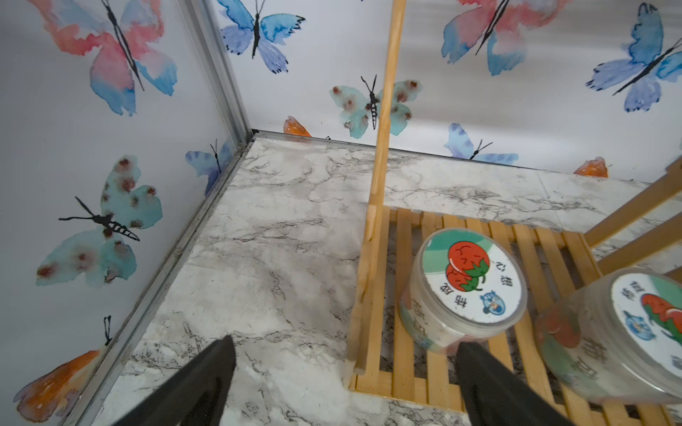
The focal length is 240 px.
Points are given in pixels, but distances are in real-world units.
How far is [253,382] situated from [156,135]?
0.333 metres

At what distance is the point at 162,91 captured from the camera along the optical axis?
0.340 m

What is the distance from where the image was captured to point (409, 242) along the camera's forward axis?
311 mm

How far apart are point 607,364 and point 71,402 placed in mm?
519

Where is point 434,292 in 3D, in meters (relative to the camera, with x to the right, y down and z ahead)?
(0.067, 0.052, 0.178)

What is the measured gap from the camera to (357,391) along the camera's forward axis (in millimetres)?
216

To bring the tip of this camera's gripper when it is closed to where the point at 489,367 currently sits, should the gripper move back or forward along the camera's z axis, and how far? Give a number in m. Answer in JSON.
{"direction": "back", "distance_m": 0.019}

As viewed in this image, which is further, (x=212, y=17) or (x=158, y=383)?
(x=212, y=17)

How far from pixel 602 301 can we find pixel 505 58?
0.312 meters

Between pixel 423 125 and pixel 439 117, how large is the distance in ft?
0.090

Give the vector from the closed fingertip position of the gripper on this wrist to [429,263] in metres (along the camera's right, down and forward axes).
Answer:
(0.068, -0.016, 0.097)

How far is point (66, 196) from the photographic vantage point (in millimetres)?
250

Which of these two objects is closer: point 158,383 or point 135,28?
point 158,383

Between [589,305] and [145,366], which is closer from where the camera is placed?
[589,305]

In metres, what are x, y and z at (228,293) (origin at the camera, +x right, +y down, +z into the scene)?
(-0.137, 0.085, 0.283)

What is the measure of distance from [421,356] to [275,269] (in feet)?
0.624

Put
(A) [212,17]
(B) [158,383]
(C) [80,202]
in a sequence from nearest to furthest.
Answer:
1. (B) [158,383]
2. (C) [80,202]
3. (A) [212,17]

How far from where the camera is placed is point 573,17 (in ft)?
0.967

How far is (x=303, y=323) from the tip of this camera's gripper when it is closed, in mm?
187

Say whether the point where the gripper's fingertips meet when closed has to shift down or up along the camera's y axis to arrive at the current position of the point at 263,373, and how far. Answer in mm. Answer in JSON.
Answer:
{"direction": "down", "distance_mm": 96}

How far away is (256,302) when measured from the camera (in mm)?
278

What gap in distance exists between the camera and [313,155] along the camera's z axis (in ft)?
1.414

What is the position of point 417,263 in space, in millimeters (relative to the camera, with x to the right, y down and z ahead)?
(60, 35, 195)

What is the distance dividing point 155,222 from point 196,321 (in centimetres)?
17.5

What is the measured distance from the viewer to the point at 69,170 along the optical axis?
250 millimetres

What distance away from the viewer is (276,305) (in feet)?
0.908

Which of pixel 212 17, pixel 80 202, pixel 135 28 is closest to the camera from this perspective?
pixel 80 202
